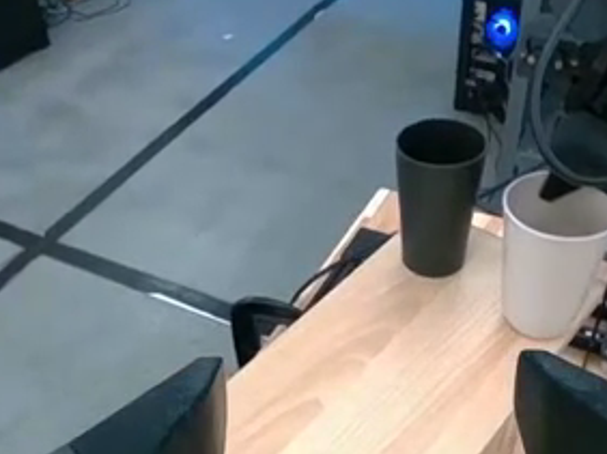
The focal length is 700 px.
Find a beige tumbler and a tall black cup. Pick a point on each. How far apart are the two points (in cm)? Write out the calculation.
Beige tumbler: pixel (543, 291), depth ≈ 55.8 cm
Tall black cup: pixel (438, 145), depth ≈ 62.2 cm
Offset across the image ≈ 14.7 cm
Depth offset = 62.2 - 55.8 = 6.4 cm
Straight-line distance = √(offset across the image² + depth offset²) = √(14.7² + 6.4²) = 16.0 cm
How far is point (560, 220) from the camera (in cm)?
57.0
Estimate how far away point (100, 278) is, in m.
2.180
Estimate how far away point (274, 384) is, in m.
0.573
